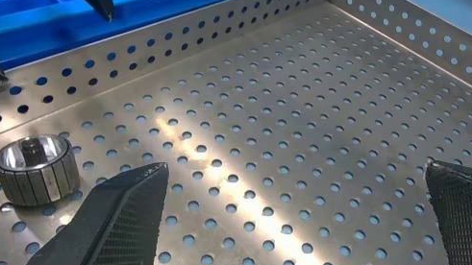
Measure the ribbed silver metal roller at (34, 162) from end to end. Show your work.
True size ≈ 4.1 cm
Edge pixels: (26, 137), (48, 203)
Size in the image = sqrt((48 - 26)^2 + (203 - 137)^2) = 70 px
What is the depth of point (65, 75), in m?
0.259
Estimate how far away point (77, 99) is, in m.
0.275
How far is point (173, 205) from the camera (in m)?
0.230
